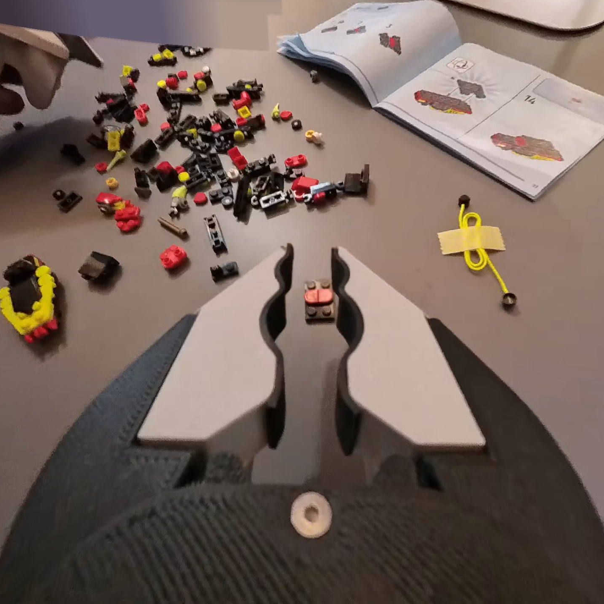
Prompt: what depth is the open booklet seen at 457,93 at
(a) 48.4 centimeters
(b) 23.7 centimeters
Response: b

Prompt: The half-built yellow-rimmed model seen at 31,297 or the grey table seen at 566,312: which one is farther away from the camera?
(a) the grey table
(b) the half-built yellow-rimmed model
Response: b

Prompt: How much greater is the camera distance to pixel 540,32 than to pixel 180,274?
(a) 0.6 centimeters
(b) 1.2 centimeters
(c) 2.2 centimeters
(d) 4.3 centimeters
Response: d

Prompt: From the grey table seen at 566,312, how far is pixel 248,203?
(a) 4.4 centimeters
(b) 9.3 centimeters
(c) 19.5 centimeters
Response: c

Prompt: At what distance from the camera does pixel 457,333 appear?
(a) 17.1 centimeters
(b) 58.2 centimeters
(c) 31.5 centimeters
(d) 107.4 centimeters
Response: a

